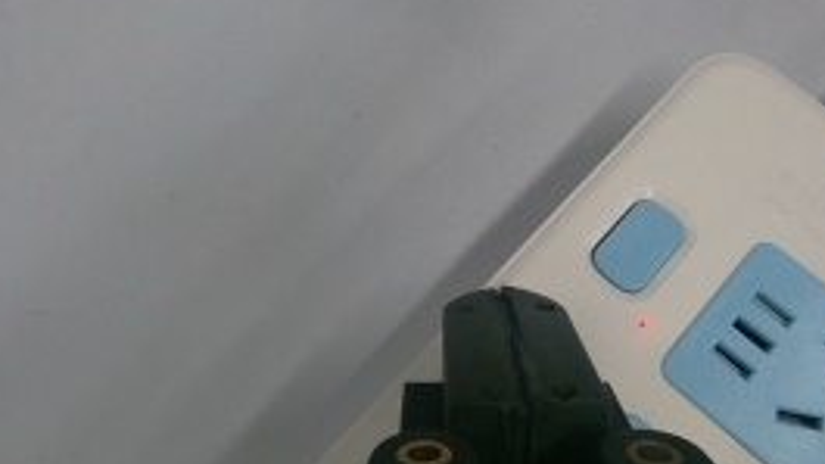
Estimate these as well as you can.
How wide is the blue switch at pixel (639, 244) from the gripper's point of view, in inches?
approx. 0.5 in
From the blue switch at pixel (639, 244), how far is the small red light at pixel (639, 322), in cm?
approx. 1.5 cm
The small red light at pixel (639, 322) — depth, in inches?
approx. 4.7 in
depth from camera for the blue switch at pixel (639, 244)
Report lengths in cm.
approx. 12.3 cm
